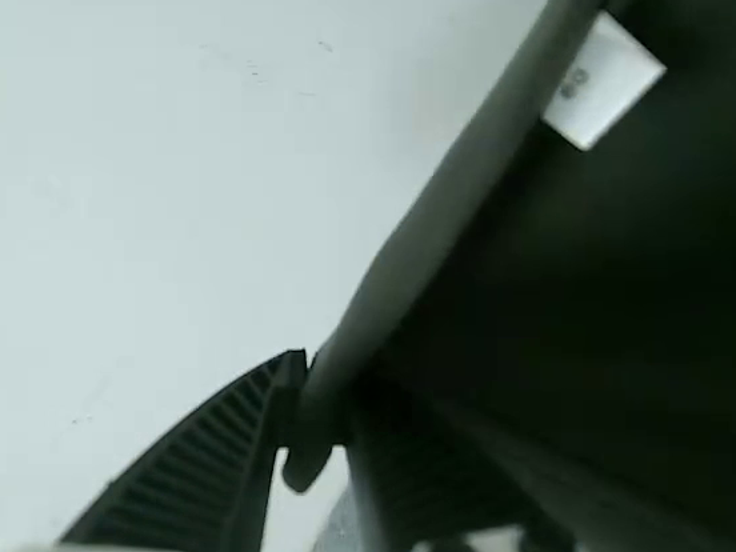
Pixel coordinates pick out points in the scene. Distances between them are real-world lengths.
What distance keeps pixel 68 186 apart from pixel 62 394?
4.22 inches

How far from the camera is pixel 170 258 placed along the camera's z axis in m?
0.279

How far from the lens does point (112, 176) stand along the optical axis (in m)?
0.264

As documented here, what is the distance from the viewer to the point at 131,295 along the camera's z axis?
0.284 m

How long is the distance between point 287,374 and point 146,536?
4.8 cm

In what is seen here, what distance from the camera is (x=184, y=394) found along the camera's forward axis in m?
0.305

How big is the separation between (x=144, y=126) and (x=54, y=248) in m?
0.072

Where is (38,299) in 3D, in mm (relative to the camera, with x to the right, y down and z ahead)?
(-156, 11, 280)

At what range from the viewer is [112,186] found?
265mm

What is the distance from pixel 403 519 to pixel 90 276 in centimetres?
23.8

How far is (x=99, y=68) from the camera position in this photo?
0.248 meters

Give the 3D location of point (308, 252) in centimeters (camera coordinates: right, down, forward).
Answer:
(-2.8, -1.1, 28.6)

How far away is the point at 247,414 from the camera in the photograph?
4.28 inches

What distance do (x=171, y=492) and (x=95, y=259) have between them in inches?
8.48

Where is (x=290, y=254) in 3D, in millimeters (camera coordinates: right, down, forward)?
(-37, -10, 285)

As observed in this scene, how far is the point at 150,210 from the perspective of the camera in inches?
10.65

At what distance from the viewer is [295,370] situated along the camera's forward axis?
4.98 inches

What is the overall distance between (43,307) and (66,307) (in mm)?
10
